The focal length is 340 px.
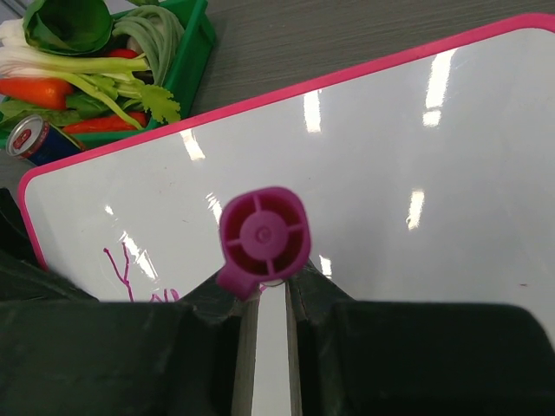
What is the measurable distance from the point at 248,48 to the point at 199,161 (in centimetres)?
34.5

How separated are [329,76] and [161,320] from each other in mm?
161

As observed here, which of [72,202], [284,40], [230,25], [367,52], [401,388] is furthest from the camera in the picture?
[230,25]

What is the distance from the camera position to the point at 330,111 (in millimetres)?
173

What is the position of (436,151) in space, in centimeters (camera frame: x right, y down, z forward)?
(7.7, -2.7, 16.4)

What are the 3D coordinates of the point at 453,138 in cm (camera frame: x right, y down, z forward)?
(8.3, -3.3, 16.1)

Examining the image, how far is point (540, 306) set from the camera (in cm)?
16.6

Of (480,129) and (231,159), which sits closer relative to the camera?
(480,129)

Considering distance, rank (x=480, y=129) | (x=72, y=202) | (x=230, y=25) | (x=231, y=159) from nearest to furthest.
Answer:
(x=480, y=129)
(x=231, y=159)
(x=72, y=202)
(x=230, y=25)

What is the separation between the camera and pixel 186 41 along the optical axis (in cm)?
44.0

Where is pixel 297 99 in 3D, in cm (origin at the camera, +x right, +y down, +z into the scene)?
(1.0, -5.6, 17.6)

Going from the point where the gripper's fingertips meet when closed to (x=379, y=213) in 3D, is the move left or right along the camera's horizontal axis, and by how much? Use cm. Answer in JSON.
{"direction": "right", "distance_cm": 5.5}

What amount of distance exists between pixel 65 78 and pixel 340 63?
0.37 meters

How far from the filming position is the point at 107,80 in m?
0.45

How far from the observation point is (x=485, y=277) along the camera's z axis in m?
0.17

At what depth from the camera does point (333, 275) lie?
192 millimetres

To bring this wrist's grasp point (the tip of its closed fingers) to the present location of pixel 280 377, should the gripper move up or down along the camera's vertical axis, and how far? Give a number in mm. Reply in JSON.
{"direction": "down", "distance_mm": 97}

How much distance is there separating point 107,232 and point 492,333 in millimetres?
243

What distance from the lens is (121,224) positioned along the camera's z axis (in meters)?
0.23

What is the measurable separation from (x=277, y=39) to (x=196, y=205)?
35.0 centimetres

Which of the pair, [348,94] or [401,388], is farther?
[348,94]

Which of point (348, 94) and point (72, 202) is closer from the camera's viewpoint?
point (348, 94)

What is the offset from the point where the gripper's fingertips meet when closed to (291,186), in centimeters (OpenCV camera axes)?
(1.0, -2.9, 3.8)

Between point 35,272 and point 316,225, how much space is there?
0.20 metres

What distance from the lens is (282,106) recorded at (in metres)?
0.18

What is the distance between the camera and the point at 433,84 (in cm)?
15.8

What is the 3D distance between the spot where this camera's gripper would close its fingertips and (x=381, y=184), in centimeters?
6.8
